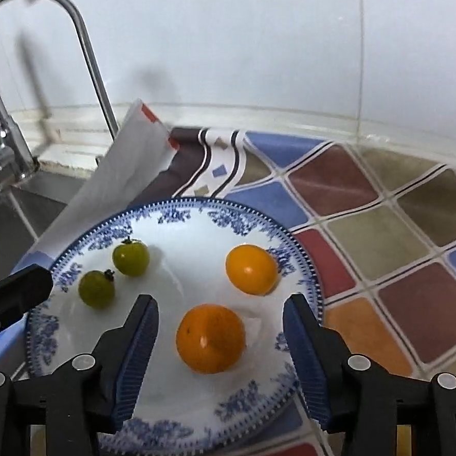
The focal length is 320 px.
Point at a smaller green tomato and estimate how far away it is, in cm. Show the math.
Location: (131, 256)
Edges: (112, 253), (149, 262)
Size in the image = sqrt((149 - 112)**2 + (262 - 253)**2) = 38 px
Physical size ~ 2.9 cm
Depth = focal length * physical size / size in the image = 320 * 2.9 / 38 = 24.4 cm
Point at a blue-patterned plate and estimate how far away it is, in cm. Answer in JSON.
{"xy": [185, 414], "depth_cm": 15.1}
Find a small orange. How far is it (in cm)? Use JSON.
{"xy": [211, 332], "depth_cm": 15.8}
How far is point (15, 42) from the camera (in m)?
0.399
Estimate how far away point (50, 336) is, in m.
0.196
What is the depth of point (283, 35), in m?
0.247
